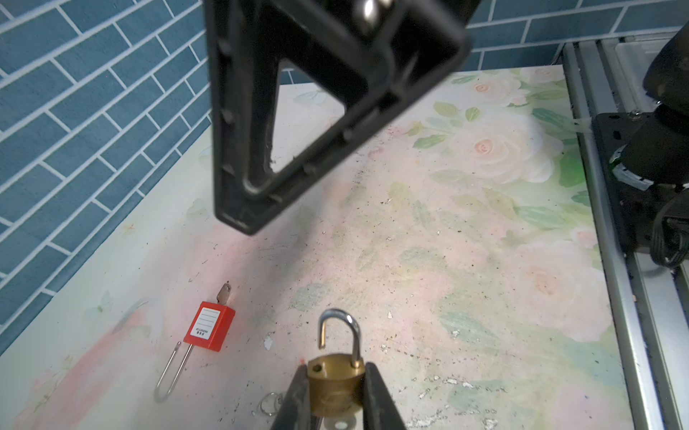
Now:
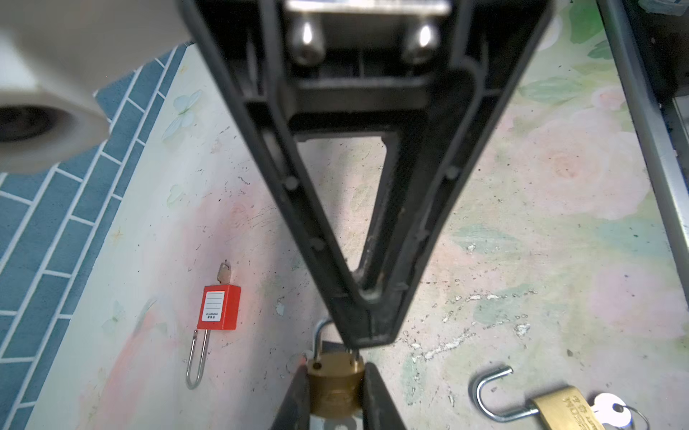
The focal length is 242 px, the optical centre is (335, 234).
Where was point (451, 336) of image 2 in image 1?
[424, 413]
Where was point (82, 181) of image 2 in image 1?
[116, 171]
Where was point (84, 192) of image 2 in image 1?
[113, 182]
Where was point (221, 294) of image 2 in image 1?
[216, 313]
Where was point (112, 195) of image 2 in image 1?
[137, 190]
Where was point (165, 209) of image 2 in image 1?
[184, 217]
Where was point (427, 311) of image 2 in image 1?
[406, 383]
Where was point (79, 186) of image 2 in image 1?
[111, 175]
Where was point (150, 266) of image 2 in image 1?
[152, 266]
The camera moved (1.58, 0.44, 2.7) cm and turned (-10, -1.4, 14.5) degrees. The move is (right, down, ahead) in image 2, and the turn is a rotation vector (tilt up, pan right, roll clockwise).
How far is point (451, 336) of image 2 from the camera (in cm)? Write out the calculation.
Match in image 1: (424, 413)
Lens distortion: small, but non-square pixels can throw off triangulation
Depth ≈ 19.6 cm
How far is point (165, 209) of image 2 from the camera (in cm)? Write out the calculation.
Match in image 1: (184, 217)
Lens distortion: small
With the camera's turn undone = (184, 217) rotated by (10, 1.4, -14.5) degrees = (185, 213)
Shift in x = 185 − 165 = 20 px
Pixels from centre = 185 − 335 = -150 px
Depth = (focal length × move right − pixels from centre × move ahead) ÷ shift = (242 × 1.58 − (-150) × 2.7) ÷ 20 = (382.36 − (-405)) ÷ 20 = 787.36 ÷ 20 = 39.4 cm
